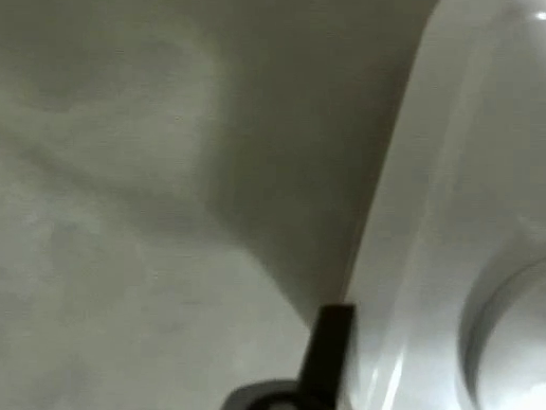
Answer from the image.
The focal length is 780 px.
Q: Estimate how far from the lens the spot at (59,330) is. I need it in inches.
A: Somewhere near 13.7 inches.
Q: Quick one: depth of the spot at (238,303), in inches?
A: 13.2 inches or so.
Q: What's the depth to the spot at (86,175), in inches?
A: Somewhere near 13.2 inches.
